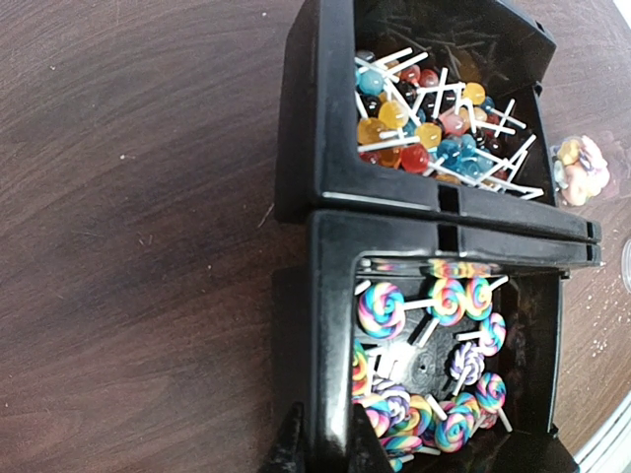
The black tray at <315, 148> and the spot at pixel <270, 176> sit about 13.3 cm from each other.
Seen from the camera, the spot at pixel <270, 176> lies at a depth of 19.4 cm.
Between the black tray at <315, 148> and the spot at pixel <76, 257>, the nearer to the camera turns out to be the black tray at <315, 148>.
The camera depth at the spot at pixel <228, 358> is 18.1 cm.
The distance from the camera to the spot at pixel <314, 146> is 6.8 cm.
